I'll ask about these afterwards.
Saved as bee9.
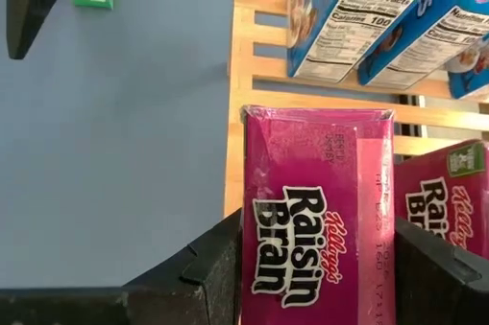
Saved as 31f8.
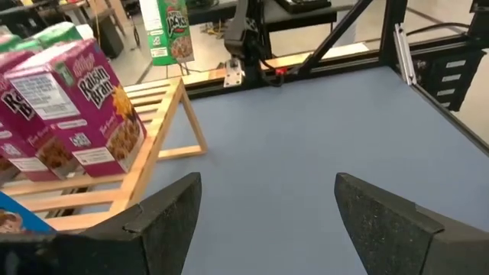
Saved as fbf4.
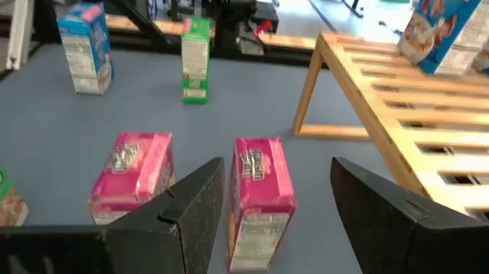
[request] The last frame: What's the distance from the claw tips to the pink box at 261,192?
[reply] 8.1 centimetres.
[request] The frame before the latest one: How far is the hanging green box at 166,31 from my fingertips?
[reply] 38.7 centimetres.
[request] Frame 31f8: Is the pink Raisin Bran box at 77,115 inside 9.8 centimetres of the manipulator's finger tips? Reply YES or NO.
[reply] NO.
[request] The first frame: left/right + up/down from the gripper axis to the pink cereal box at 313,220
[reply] Left by 0.4 centimetres; up by 1.5 centimetres.
